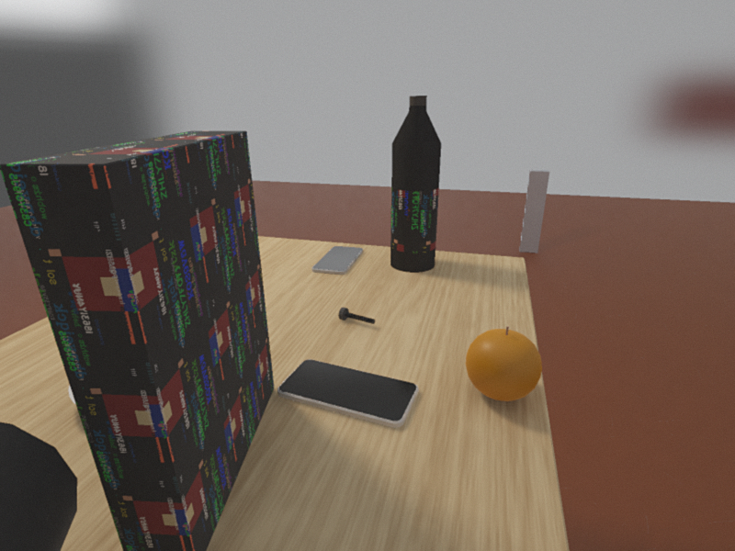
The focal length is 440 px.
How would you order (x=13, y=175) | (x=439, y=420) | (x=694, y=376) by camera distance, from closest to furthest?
(x=13, y=175)
(x=439, y=420)
(x=694, y=376)

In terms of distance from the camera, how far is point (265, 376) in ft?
1.529

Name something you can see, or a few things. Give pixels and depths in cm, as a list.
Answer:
- bolt (346, 315): 64.9 cm
- phone (337, 260): 87.1 cm
- bottle (414, 190): 77.1 cm

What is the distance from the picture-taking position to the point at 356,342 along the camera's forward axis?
59.8 cm

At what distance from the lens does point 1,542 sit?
0.590 feet

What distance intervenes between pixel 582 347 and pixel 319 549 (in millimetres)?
1805

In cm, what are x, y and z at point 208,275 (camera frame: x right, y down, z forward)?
(-11.6, 0.0, 31.9)

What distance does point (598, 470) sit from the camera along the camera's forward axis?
4.098 ft

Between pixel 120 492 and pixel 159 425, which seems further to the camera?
pixel 120 492

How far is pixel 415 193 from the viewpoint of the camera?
2.533ft

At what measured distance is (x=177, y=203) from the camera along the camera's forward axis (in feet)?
0.894

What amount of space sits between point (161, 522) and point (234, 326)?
0.149 m

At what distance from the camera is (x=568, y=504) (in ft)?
3.761

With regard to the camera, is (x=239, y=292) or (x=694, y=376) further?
(x=694, y=376)

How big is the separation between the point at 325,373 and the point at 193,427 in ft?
0.751

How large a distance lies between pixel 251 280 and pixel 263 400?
135 mm

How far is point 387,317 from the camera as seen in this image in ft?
2.178

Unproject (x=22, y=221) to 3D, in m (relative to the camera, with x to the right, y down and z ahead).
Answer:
(-0.171, -0.027, 0.216)
